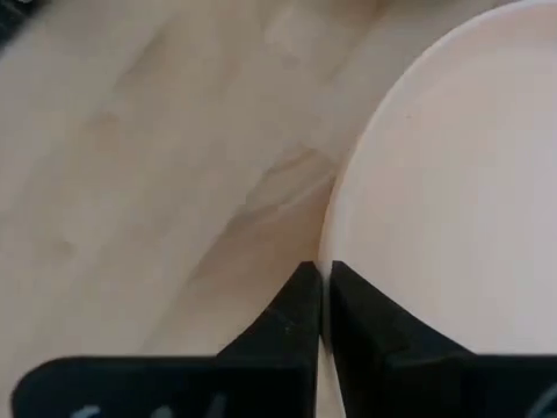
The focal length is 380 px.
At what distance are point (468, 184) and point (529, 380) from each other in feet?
0.347

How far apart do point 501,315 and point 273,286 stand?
0.102 metres

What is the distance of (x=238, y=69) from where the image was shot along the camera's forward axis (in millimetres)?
198

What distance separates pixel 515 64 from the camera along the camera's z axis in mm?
131

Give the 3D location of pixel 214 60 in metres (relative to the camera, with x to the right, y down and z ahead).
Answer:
(-0.033, -0.077, 0.199)

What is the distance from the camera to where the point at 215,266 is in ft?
0.633

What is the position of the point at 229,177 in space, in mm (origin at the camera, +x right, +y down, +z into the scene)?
(-25, -16, 195)

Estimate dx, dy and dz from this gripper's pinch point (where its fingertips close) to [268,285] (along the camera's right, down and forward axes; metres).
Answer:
(-0.019, 0.020, 0.084)

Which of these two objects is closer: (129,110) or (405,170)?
(405,170)

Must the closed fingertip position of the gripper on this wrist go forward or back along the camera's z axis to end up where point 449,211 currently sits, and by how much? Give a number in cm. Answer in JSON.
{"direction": "forward", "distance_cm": 2.0}

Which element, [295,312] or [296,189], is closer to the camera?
[295,312]

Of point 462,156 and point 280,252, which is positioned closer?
point 462,156

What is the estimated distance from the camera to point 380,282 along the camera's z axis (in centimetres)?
11.9

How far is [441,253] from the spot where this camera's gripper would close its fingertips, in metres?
0.046

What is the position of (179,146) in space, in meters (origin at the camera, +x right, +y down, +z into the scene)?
(-0.051, -0.032, 0.196)

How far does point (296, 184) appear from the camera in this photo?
0.196 metres

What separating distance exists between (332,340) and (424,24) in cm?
18.0

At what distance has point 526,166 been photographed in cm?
13.5

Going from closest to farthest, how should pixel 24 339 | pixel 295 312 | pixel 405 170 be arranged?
1. pixel 295 312
2. pixel 405 170
3. pixel 24 339

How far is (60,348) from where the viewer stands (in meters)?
0.190

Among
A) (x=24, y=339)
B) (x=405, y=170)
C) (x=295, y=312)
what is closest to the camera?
(x=295, y=312)

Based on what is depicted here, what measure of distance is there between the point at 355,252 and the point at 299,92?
11.1 centimetres

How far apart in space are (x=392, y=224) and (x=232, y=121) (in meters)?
0.109

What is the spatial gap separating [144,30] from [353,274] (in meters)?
0.174

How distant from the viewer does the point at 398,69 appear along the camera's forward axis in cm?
19.9

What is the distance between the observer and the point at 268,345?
62 mm

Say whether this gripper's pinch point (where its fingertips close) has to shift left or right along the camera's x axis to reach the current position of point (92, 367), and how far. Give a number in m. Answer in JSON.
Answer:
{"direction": "left", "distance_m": 0.032}
